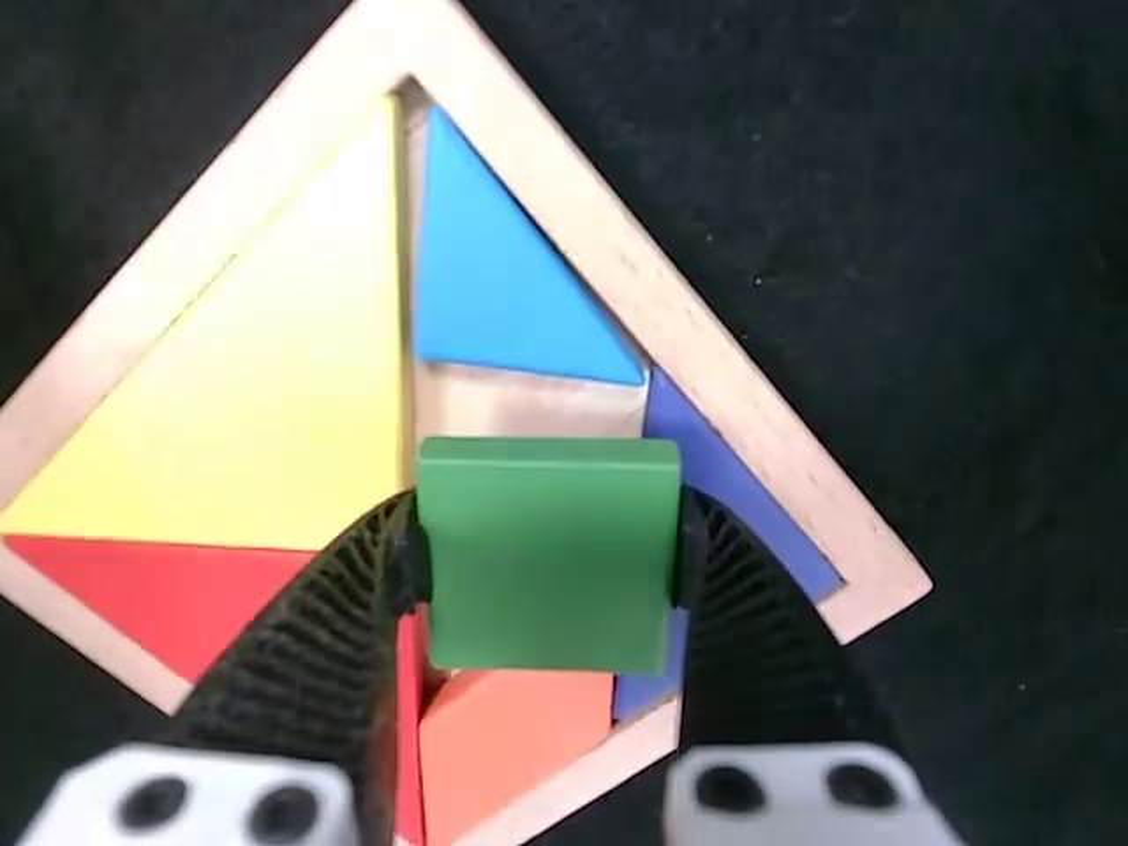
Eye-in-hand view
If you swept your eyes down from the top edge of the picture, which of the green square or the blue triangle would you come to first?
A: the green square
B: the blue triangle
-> B
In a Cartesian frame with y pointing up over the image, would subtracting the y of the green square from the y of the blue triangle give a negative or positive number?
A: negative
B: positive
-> B
